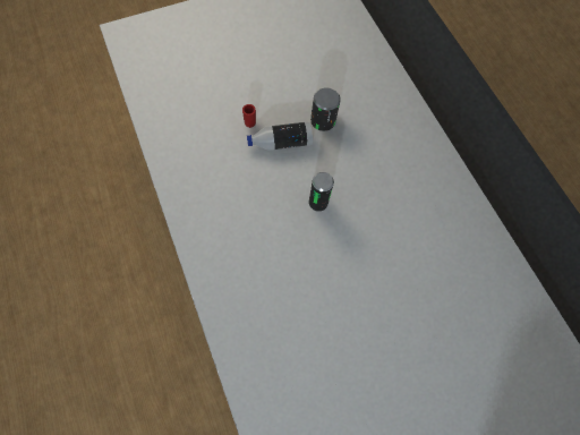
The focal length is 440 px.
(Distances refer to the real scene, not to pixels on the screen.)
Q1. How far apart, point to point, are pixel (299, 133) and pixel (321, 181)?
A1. approx. 8.0 inches

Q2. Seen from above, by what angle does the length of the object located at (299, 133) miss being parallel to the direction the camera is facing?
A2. approx. 76 degrees

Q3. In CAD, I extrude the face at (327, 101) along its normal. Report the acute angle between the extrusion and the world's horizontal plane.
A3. approx. 89 degrees

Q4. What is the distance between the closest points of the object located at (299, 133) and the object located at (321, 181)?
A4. approx. 5.6 inches

